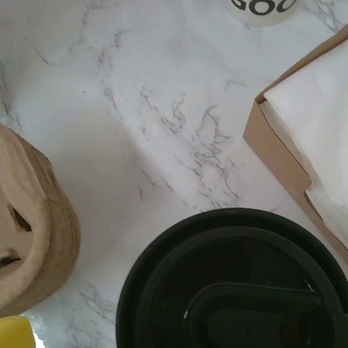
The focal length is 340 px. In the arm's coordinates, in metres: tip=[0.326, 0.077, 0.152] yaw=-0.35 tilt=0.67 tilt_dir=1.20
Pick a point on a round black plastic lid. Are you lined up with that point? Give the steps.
Round black plastic lid: at (237, 309)
Going straight down, the gripper lands at: (195, 320)
Error right in the picture ≈ 0.015 m
Error up in the picture ≈ 0.005 m
Picture right, in the arm's axes = (cos(yaw), sin(yaw)) = (cos(-0.35), sin(-0.35)) = (0.939, -0.343)
Picture up, in the arm's axes = (-sin(yaw), cos(yaw)) = (0.343, 0.939)
Move = error right · picture right + error up · picture up = 0.015 · (0.939, -0.343) + 0.005 · (0.343, 0.939) = (0.016, 0.000) m
Goal = tip + move = (0.326, 0.077) + (0.016, 0.000) = (0.342, 0.077) m
Length of the move = √(0.016² + 0.000²) = 0.016 m
Lined up (within 0.02 m)? 0.016 < 0.02, so yes
